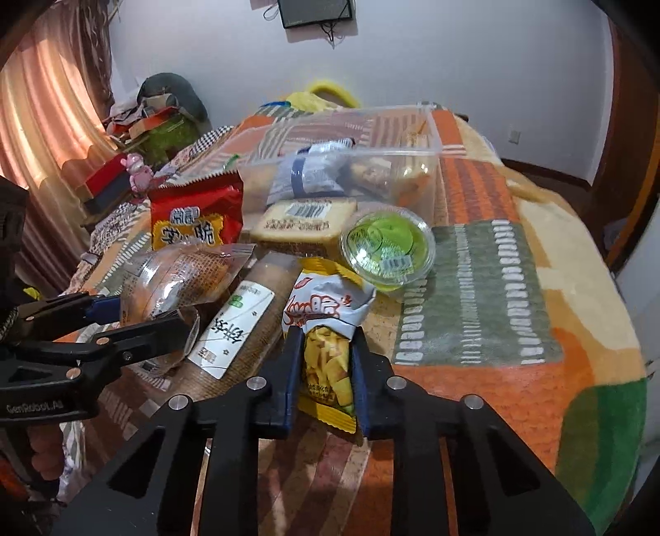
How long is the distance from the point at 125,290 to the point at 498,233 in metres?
0.249

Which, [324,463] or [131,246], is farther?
[131,246]

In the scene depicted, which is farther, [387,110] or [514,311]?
[387,110]

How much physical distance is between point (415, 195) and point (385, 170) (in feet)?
0.094

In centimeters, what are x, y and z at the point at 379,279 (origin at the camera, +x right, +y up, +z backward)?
(3.0, -0.3, -13.4)

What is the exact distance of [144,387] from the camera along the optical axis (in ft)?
0.435

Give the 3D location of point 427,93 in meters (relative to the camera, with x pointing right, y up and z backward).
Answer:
(0.605, 1.042, -1.105)

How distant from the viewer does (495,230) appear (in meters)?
0.159

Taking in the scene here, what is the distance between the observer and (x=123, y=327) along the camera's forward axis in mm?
87

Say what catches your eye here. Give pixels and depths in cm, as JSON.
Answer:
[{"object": "flat beige biscuit pack", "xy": [305, 219], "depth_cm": 17.2}, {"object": "patchwork bedspread", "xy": [474, 289], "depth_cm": 13.8}, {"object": "green-lidded round cup", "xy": [388, 243], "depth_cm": 14.2}, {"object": "brown cracker sleeve", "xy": [248, 322], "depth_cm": 12.8}]

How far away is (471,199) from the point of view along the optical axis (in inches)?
7.50

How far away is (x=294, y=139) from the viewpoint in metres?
0.538

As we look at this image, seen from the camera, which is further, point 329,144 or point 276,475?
point 329,144

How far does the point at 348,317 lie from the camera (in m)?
0.096

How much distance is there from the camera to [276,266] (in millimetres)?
151

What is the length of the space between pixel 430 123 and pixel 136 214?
58.9 cm

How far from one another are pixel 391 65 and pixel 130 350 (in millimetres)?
1586

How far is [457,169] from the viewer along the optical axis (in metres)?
0.233
